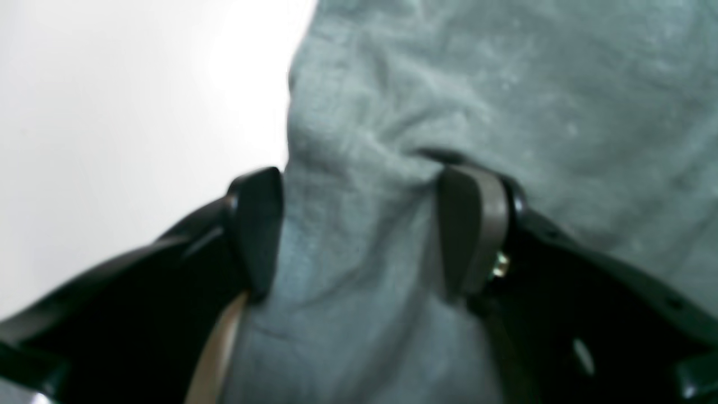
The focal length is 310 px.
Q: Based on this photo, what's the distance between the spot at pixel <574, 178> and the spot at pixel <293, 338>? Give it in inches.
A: 4.4in.
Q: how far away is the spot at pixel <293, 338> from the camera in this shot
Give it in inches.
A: 3.9in.
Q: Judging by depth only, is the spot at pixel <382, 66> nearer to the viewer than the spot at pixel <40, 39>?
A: Yes.
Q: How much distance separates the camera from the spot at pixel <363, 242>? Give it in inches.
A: 4.1in.
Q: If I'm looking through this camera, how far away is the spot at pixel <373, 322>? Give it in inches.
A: 4.0in.
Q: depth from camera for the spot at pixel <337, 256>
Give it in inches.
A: 4.1in.
